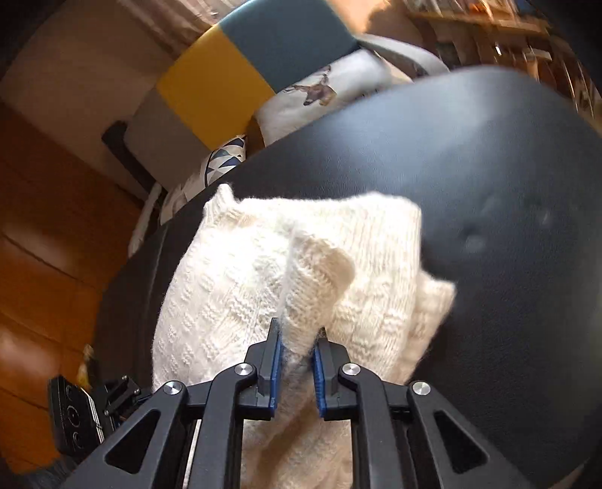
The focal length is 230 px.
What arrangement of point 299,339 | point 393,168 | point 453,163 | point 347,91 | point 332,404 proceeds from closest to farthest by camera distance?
1. point 332,404
2. point 299,339
3. point 453,163
4. point 393,168
5. point 347,91

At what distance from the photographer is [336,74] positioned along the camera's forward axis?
53.2cm

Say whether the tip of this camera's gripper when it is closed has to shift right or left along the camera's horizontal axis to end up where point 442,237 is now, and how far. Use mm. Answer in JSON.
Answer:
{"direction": "right", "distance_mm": 125}

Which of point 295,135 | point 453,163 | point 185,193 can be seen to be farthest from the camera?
point 185,193

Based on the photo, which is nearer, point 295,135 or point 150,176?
point 295,135

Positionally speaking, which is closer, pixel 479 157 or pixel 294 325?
pixel 294 325

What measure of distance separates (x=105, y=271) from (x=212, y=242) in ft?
4.41

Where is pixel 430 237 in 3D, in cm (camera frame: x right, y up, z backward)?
(11.7, 2.1, -17.8)

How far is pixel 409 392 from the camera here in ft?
0.20

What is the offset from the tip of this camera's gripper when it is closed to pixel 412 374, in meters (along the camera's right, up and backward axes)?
(0.085, -0.047, -0.013)

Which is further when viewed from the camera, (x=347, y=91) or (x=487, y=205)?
(x=347, y=91)

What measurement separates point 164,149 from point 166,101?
24.2cm

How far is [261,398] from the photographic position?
0.07 metres

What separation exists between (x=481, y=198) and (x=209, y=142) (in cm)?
100.8

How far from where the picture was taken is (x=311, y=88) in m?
0.57

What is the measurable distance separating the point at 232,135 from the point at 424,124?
83.3cm

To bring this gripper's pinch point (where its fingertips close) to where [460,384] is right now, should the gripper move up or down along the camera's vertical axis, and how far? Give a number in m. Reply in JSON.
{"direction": "down", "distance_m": 0.051}

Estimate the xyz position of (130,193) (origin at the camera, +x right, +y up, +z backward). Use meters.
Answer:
(-1.213, 0.501, -1.331)

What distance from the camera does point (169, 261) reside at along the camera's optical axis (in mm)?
445

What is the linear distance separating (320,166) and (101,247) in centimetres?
145.4

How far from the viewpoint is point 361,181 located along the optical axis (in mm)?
248

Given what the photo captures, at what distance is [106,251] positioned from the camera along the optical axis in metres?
1.08

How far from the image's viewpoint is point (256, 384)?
0.07 meters

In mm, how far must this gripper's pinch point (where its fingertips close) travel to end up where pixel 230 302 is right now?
54

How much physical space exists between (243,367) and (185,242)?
41.9 centimetres

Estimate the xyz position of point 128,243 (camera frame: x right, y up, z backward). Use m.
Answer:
(-1.129, 0.121, -1.258)

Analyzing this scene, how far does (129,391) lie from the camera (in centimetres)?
19.2
